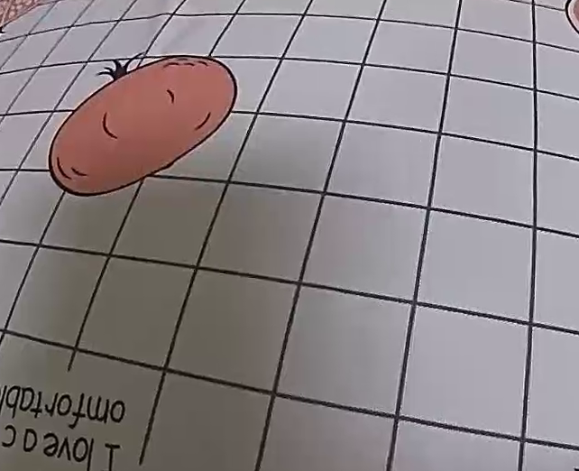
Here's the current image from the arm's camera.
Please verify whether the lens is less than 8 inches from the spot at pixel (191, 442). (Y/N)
Y

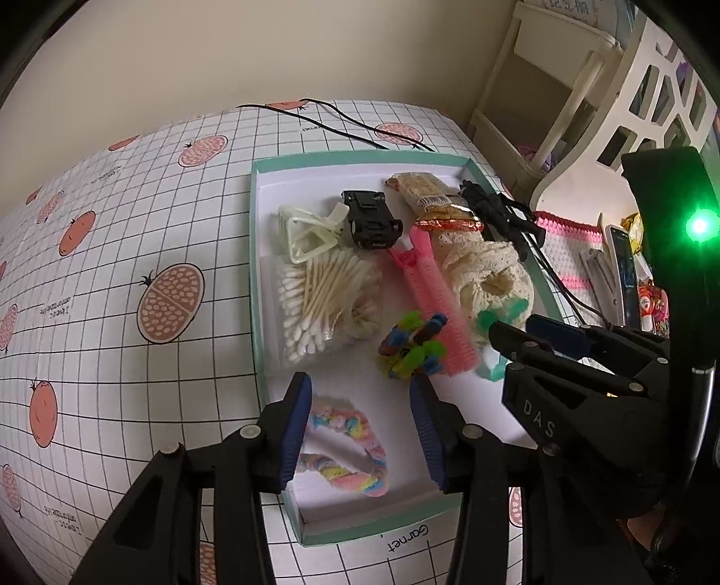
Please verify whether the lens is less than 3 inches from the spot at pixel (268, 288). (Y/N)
N

